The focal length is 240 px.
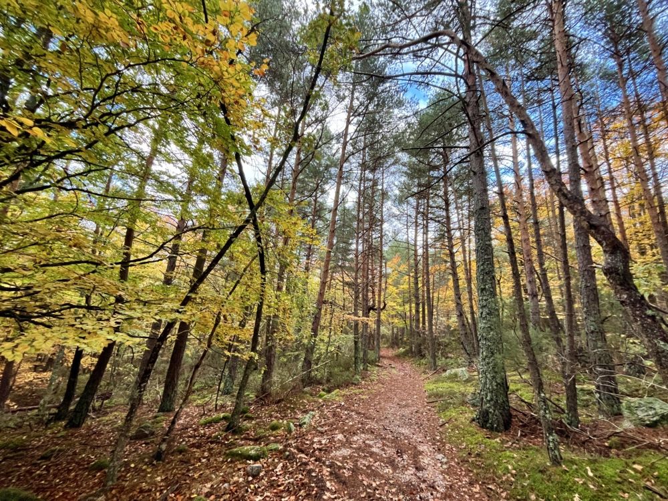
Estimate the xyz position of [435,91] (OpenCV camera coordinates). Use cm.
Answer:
(304, -477, 721)

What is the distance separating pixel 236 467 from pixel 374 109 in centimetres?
1089

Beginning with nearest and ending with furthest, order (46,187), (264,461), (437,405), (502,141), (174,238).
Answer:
(46,187) < (174,238) < (264,461) < (437,405) < (502,141)

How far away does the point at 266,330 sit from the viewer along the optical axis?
8.35 meters

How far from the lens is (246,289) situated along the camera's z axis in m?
5.21

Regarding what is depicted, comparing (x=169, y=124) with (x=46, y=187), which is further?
(x=169, y=124)

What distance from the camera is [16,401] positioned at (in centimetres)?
944

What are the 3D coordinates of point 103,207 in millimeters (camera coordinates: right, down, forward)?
(-3195, -597, 3316)

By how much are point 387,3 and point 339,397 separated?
10.1 m

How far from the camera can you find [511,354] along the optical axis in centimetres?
802

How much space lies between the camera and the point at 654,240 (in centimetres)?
947

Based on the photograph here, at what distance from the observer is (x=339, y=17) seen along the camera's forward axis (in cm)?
339

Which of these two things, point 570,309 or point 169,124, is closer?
point 169,124

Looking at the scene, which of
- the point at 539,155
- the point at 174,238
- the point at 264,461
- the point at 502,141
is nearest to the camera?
the point at 539,155

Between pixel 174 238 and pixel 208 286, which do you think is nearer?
pixel 174 238

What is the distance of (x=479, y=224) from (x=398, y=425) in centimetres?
492

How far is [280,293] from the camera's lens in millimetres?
5941

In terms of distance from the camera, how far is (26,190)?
2.09m

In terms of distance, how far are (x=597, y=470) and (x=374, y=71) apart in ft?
33.6

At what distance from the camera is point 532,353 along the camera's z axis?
3.94 m

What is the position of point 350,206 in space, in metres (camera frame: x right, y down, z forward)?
(1.12, -3.04, 16.38)

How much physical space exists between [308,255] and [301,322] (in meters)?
3.81

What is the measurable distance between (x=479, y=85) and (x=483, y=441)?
7384 millimetres
